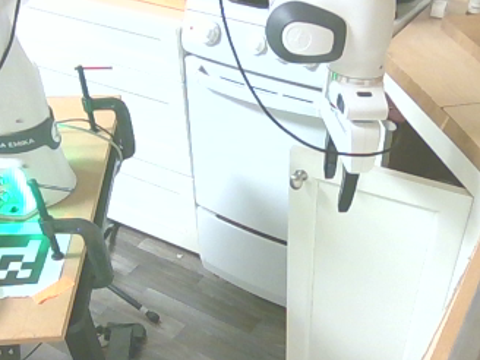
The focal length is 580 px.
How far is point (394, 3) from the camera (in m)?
0.773
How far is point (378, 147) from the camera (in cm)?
81.6
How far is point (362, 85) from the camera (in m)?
0.816
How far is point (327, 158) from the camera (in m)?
0.978
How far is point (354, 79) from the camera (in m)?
0.811
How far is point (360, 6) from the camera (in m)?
0.759
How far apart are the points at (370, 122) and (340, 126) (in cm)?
7.6
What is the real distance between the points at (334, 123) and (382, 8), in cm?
20.2
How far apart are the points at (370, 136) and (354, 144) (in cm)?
2.5
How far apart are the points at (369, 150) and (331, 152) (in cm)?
16.2
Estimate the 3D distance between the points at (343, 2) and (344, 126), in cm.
18.1
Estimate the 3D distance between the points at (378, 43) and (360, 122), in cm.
10.9
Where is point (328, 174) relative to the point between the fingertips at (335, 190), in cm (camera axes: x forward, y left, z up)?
2.7, 1.1, 2.8
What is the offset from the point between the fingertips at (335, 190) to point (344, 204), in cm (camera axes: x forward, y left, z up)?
-4.1, -1.2, -2.2
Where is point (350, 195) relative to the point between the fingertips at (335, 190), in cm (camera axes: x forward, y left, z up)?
-5.3, -2.1, -0.8
